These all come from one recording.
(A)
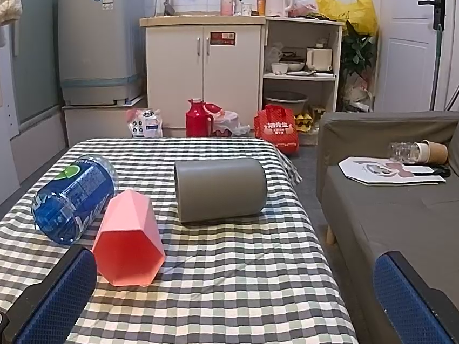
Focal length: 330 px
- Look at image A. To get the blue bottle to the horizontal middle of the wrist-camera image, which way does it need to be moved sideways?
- Right.
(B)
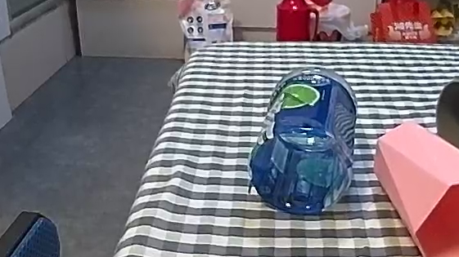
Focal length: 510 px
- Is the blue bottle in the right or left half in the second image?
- Right.
